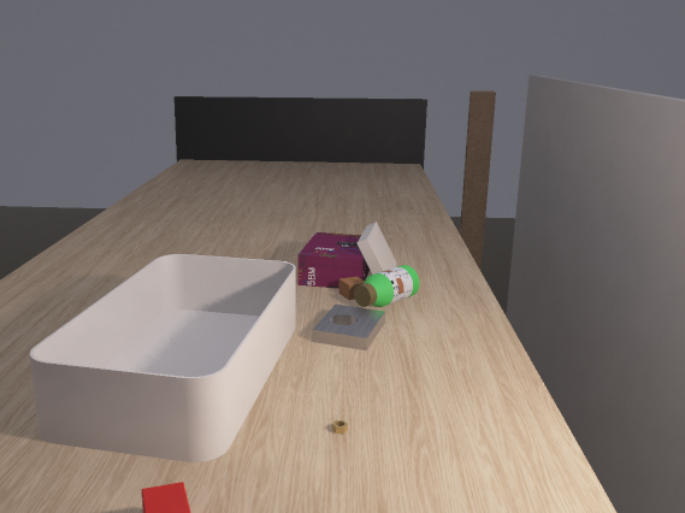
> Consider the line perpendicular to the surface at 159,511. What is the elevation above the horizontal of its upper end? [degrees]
89
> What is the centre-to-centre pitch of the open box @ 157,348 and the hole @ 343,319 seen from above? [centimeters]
20.9
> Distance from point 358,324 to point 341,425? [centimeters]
21.3
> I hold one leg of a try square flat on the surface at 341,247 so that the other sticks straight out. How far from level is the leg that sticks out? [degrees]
90
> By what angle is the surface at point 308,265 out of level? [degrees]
90
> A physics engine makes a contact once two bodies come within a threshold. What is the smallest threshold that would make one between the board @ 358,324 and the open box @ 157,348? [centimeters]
2.8
